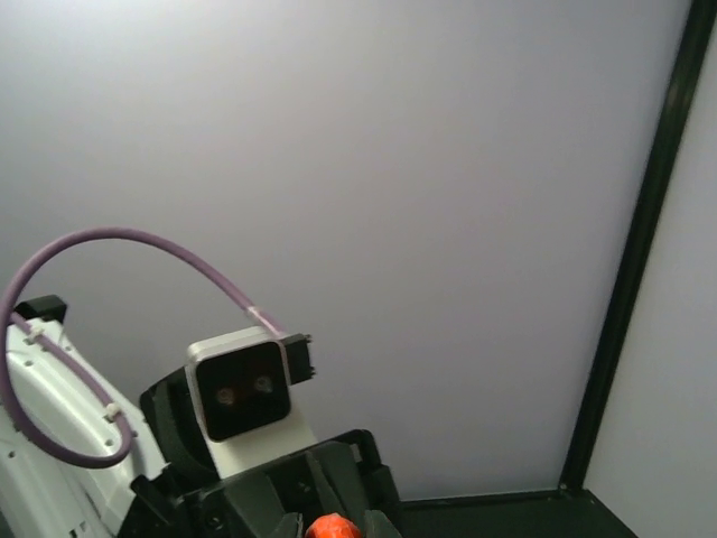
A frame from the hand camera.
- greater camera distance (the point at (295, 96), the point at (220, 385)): point at (295, 96)
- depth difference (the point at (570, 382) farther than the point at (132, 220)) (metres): 0.26
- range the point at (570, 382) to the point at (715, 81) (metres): 0.51
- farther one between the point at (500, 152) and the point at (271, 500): point at (500, 152)
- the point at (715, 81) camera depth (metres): 0.71
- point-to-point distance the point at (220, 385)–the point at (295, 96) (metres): 0.50
